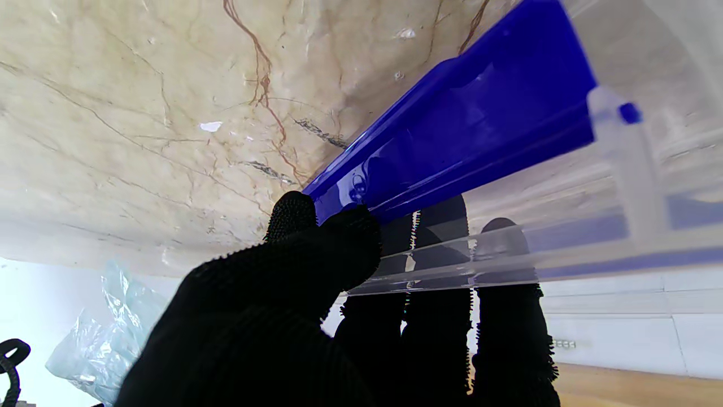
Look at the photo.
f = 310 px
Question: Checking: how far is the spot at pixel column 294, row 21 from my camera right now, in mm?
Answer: About 87 millimetres from the camera.

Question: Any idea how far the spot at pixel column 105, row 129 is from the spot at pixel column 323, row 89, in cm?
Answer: My estimate is 11.1 centimetres.

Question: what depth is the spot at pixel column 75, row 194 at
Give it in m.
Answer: About 0.233 metres from the camera.

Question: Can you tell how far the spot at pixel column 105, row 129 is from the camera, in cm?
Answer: Roughly 14.5 centimetres from the viewpoint.

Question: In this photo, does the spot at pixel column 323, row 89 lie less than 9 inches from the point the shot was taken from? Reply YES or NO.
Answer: YES

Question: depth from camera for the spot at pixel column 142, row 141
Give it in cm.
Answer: Looks like 15.5 centimetres.

